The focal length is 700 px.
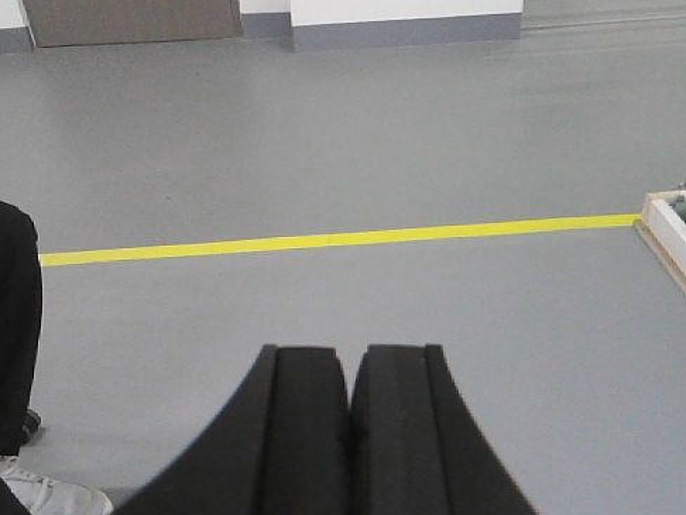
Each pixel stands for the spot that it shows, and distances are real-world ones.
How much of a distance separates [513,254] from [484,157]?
19.60 inches

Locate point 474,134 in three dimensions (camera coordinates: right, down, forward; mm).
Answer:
(414, -386, 2161)

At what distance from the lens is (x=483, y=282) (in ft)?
5.121

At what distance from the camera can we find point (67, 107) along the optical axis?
2527 mm

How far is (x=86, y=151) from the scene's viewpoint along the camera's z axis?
7.312 feet

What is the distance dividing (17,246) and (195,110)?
162.2 cm

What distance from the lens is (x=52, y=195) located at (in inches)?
79.22

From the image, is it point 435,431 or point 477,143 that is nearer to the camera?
point 435,431

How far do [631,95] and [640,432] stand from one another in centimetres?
149.1

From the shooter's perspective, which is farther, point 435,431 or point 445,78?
point 445,78

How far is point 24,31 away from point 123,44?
41.4 centimetres

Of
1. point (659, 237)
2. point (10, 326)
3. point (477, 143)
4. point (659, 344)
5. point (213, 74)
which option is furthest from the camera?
point (213, 74)

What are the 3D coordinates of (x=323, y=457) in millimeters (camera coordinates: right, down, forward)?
(-3, 29, 103)

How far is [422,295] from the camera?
1536mm

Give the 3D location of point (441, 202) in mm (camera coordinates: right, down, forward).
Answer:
(262, -147, 1849)

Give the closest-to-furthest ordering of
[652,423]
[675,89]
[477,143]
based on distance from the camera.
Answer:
1. [652,423]
2. [477,143]
3. [675,89]

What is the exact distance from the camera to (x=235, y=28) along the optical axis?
304.9 cm

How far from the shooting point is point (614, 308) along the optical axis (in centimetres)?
146.7

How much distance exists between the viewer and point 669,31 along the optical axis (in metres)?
2.808

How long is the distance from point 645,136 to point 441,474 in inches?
87.45

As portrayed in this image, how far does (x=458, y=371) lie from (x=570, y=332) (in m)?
0.266

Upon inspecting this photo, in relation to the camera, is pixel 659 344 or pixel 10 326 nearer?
pixel 10 326

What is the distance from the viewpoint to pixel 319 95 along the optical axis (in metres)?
2.489
